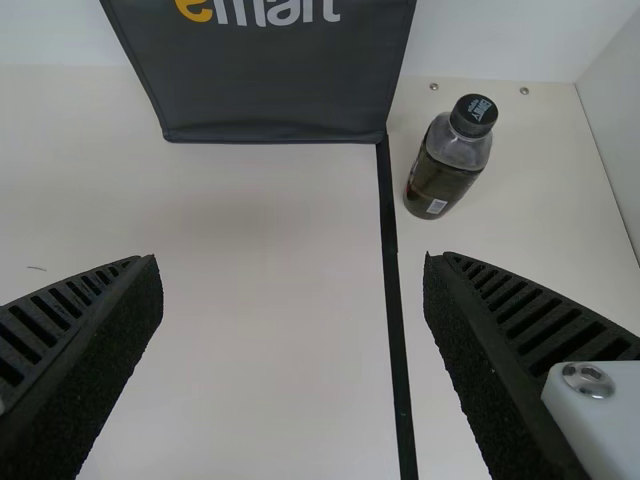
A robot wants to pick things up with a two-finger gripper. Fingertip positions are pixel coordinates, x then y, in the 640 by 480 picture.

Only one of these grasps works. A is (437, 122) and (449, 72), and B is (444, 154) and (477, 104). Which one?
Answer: B

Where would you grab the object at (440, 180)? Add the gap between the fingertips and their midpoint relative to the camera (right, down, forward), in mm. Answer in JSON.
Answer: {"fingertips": [[422, 117], [503, 158]], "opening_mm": 87, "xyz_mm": [137, -99, 379]}

